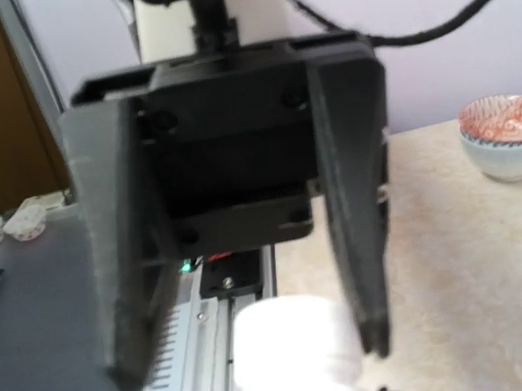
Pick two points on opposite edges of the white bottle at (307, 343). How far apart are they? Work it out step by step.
Actual size ≈ 2.4 cm
Endpoints: (234, 343), (360, 343)
Apparent size = 360 − 234 = 126 px
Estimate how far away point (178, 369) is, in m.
0.432
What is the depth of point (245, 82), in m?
0.136
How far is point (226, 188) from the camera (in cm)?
16.0
